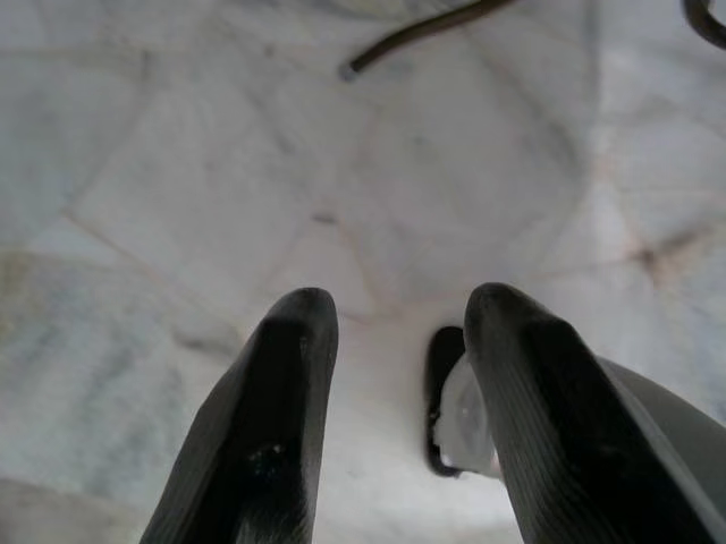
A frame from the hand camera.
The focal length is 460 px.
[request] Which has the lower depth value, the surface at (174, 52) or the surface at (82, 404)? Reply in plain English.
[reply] The surface at (82, 404) is in front.
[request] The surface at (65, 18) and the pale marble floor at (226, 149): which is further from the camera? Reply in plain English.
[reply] The surface at (65, 18) lies farther out.
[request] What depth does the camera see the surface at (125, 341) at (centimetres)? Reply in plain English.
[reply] Depth: 65.6 cm.
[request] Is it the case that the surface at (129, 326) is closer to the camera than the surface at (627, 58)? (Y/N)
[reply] Y
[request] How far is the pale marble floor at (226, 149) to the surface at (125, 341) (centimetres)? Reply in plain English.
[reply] roughly 32.2 cm
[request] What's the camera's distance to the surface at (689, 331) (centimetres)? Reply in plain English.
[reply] Somewhere near 63.0 cm.
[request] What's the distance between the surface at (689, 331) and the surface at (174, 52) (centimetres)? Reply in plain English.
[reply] Around 93.3 cm, point to point.
